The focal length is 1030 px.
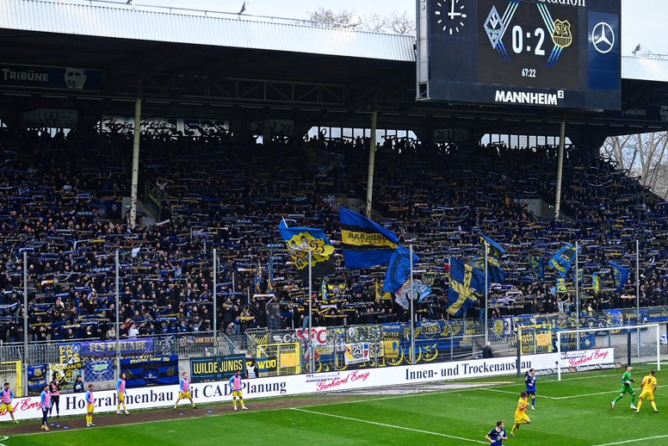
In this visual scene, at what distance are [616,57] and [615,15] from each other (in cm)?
214

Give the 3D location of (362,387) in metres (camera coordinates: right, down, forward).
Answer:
(1.20, 6.85, 42.81)

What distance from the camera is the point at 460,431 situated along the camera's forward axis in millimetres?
32618

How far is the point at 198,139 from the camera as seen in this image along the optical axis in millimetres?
58397

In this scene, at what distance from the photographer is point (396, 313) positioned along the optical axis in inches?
1982

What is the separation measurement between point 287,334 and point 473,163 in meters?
26.3

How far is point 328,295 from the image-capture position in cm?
4960

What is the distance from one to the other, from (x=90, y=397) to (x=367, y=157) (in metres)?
31.3

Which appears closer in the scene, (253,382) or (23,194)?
(253,382)

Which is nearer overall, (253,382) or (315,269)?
(253,382)

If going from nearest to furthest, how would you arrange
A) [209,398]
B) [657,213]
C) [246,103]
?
[209,398]
[246,103]
[657,213]

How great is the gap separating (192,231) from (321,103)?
11.6 meters

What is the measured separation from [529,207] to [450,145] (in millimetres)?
6528

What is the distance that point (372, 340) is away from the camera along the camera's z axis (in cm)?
4516

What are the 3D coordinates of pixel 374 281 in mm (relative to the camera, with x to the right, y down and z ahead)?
(2058, 2963, 51768)

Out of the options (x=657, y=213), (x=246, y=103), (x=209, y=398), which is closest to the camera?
(x=209, y=398)

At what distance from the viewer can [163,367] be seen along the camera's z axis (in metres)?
39.5

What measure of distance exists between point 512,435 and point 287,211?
2528cm

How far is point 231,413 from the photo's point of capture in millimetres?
36969

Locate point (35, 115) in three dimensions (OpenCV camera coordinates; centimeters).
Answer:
(-1633, -587, 5676)

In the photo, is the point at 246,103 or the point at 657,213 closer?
the point at 246,103

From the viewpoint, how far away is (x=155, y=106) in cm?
5913

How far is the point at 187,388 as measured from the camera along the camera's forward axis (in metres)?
37.8
